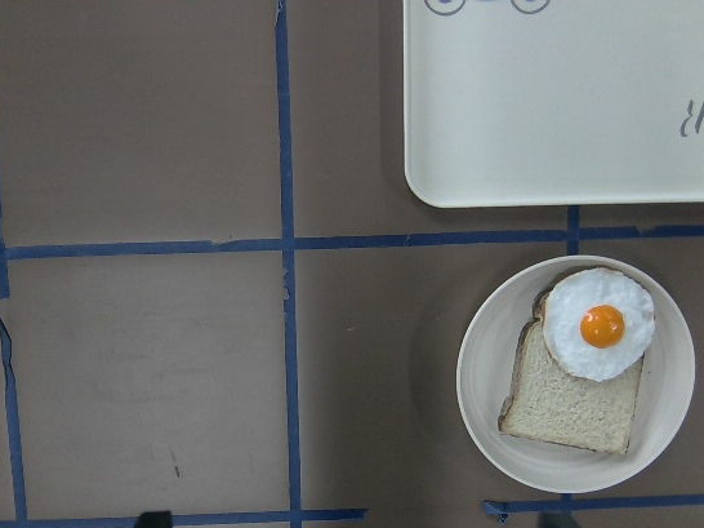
Question: Which side edge of the frame is the bread located at (x=553, y=407) farthest from: left or right? Format: JSON
Answer: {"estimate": "left"}

Question: Which way should the gripper drift, left or right, to steer clear of the bread located at (x=553, y=407)? Format: JSON
Answer: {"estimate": "left"}

